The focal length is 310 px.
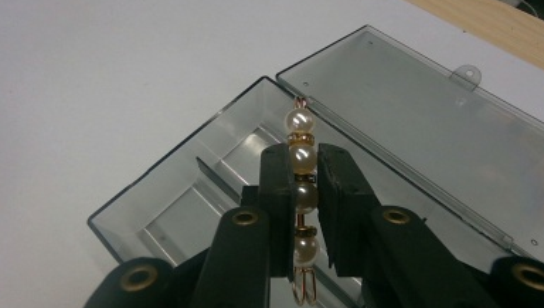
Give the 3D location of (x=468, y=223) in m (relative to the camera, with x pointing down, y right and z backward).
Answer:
(0.034, 0.096, -0.148)

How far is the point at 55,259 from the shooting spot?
17.8 centimetres

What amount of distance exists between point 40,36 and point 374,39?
0.289m

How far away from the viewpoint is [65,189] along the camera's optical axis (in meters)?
0.198

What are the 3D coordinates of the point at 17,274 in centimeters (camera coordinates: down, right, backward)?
(6.8, -14.3, -17.4)

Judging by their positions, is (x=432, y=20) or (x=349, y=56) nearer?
(x=349, y=56)

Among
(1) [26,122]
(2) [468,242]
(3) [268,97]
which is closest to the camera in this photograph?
(2) [468,242]

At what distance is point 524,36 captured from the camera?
0.297 metres

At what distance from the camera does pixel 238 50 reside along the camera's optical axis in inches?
10.12

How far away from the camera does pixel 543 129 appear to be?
0.713 ft

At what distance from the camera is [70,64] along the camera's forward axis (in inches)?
9.85

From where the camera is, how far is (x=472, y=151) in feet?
0.688

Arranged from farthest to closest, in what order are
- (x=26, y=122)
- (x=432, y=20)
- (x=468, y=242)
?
(x=432, y=20) > (x=26, y=122) > (x=468, y=242)

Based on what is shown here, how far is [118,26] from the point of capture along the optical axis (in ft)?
0.890

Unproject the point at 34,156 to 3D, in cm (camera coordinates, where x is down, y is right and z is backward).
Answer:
(0.2, -16.1, -20.9)

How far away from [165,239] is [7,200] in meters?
0.106

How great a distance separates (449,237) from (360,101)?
110 millimetres

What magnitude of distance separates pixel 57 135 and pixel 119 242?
106mm

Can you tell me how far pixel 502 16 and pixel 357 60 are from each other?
0.189 metres

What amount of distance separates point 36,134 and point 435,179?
277 mm

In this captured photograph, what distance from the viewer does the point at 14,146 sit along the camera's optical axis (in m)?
0.214

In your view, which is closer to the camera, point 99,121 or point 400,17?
point 99,121
